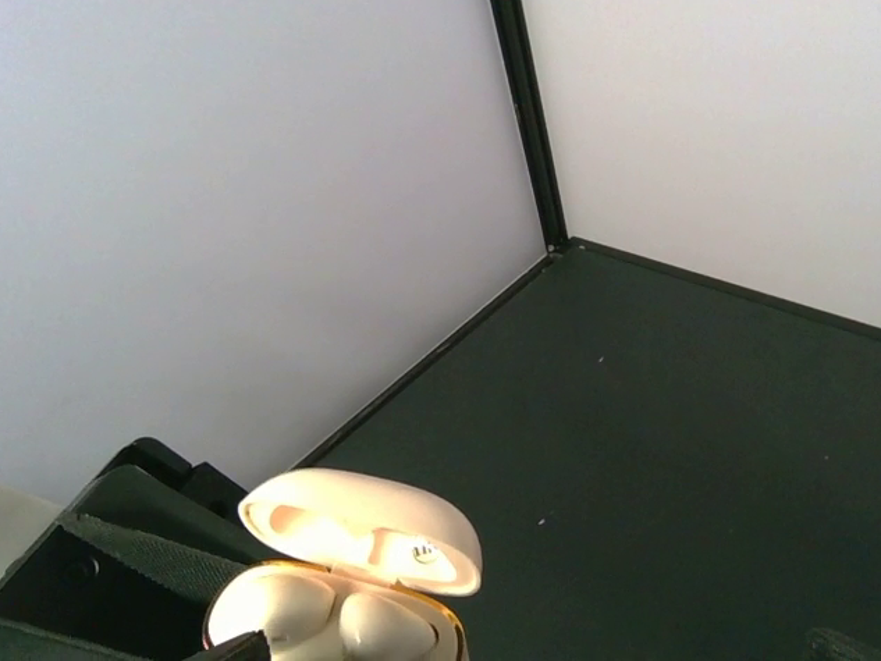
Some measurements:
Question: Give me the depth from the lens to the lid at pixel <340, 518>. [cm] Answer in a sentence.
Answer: The range from the camera to the lid at pixel <340, 518> is 12.3 cm.

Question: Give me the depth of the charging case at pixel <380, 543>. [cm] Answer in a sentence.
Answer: The range from the camera to the charging case at pixel <380, 543> is 12.5 cm.

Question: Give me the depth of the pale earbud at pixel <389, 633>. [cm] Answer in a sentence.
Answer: The range from the camera to the pale earbud at pixel <389, 633> is 11.4 cm.

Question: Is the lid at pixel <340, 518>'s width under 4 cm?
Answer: Yes

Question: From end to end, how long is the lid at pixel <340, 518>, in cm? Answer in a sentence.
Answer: At its longest, the lid at pixel <340, 518> measures roughly 4.9 cm.

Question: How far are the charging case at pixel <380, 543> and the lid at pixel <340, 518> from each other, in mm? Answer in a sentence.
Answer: Going straight from the charging case at pixel <380, 543> to the lid at pixel <340, 518> covers 10 mm.

